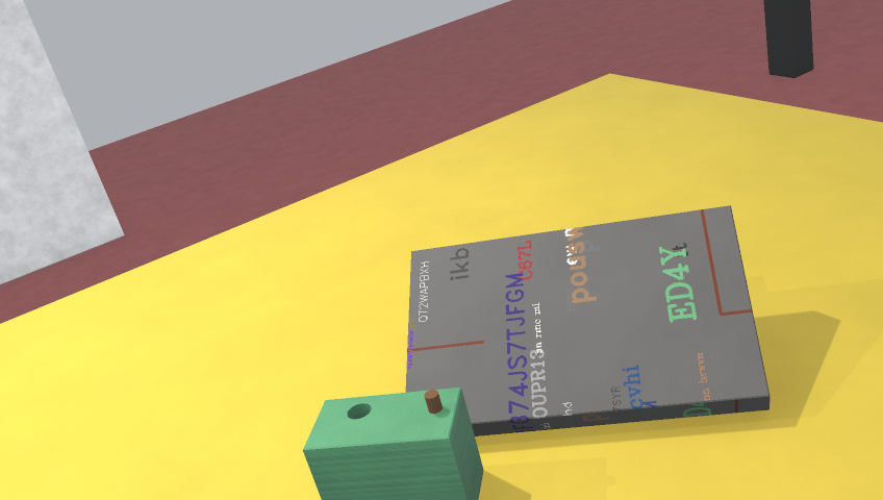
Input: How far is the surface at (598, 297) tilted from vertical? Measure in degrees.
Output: 60
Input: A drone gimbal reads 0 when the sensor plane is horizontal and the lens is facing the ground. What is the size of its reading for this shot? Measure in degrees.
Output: 65
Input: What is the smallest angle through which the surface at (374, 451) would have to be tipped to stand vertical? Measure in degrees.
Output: 0
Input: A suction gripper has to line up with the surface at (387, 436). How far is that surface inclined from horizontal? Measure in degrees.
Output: 2
